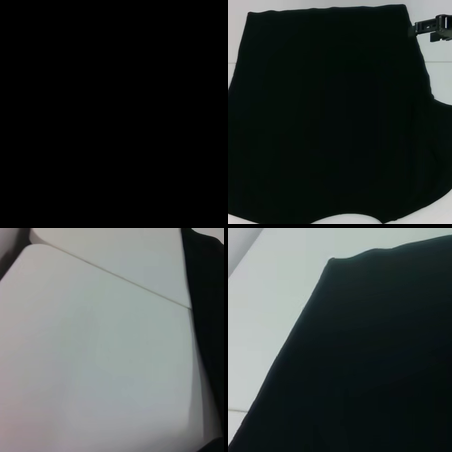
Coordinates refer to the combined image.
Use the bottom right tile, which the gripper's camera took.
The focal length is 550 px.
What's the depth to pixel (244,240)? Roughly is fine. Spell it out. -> Ninety-five centimetres.
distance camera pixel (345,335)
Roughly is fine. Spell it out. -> Sixty-three centimetres.
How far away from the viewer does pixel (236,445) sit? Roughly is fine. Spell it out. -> Sixty-one centimetres.
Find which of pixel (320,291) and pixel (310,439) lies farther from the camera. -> Pixel (320,291).
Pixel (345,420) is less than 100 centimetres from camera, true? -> Yes.
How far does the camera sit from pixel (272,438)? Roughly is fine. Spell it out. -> Fifty-eight centimetres.
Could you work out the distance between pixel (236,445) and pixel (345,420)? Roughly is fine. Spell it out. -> Fourteen centimetres.
